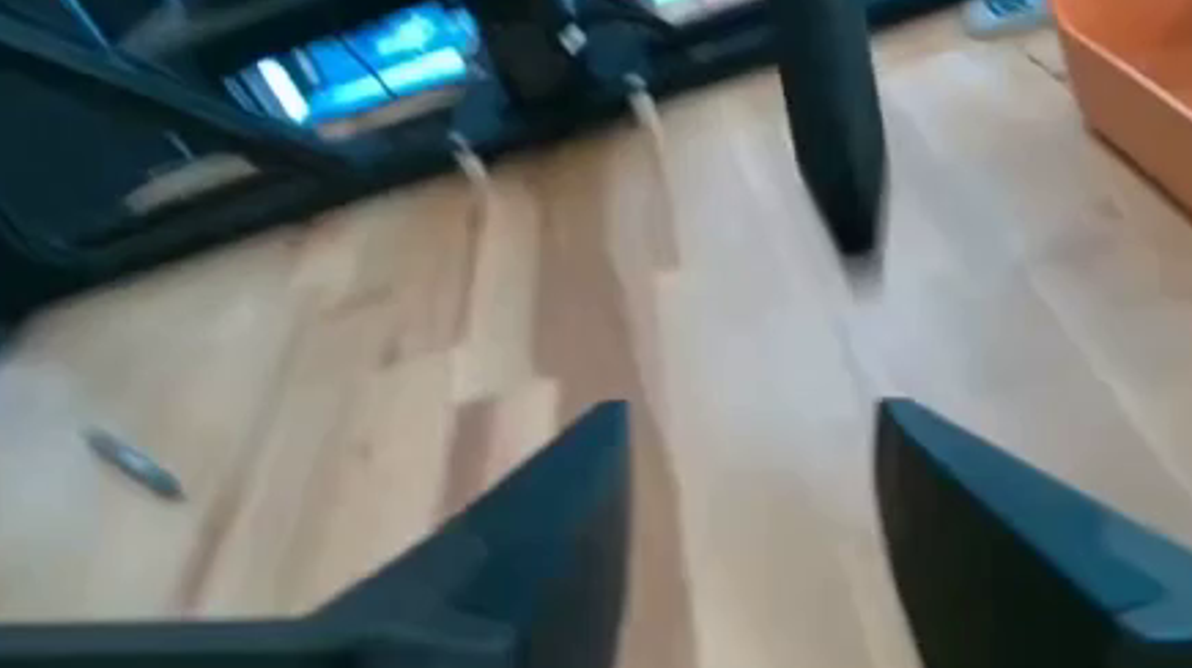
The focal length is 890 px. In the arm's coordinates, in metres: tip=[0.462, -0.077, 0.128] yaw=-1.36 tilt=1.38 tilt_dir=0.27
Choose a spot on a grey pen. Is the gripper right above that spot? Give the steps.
Grey pen: at (124, 458)
Where the gripper would land: below the picture
Error right in the picture ≈ -0.303 m
Error up in the picture ≈ 0.204 m
Picture right, in the arm's axes = (cos(yaw), sin(yaw)) = (cos(-1.36), sin(-1.36)) = (0.209, -0.978)
Picture up, in the arm's axes = (-sin(yaw), cos(yaw)) = (0.978, 0.209)
Move = error right · picture right + error up · picture up = -0.303 · (0.209, -0.978) + 0.204 · (0.978, 0.209) = (0.136, 0.339) m
Goal = tip + move = (0.462, -0.077) + (0.136, 0.339) = (0.598, 0.262) m
Length of the move = √(0.136² + 0.339²) = 0.365 m
Lined up (within 0.02 m)? 0.365 ≥ 0.02, so no
